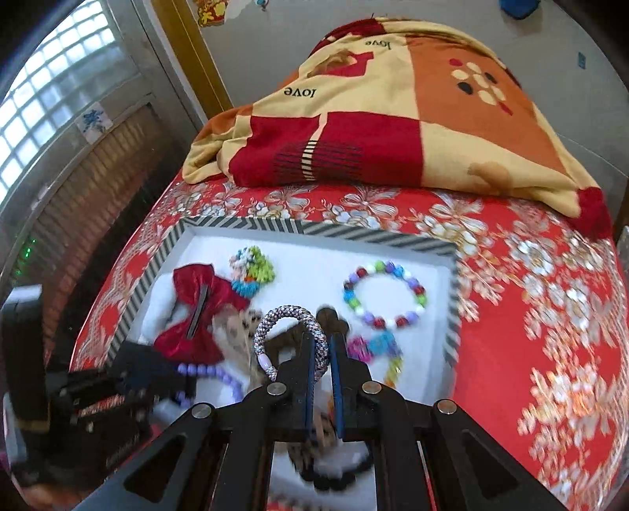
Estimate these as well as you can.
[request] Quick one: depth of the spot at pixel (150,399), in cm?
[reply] 13.1 cm, roughly.
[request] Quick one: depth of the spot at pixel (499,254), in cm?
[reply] 20.1 cm, roughly.
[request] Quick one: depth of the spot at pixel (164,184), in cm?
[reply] 53.1 cm, roughly.
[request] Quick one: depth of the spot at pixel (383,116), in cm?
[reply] 25.7 cm, roughly.
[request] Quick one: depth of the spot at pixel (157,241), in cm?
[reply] 34.1 cm, roughly.
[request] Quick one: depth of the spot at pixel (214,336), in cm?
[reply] 19.2 cm, roughly.
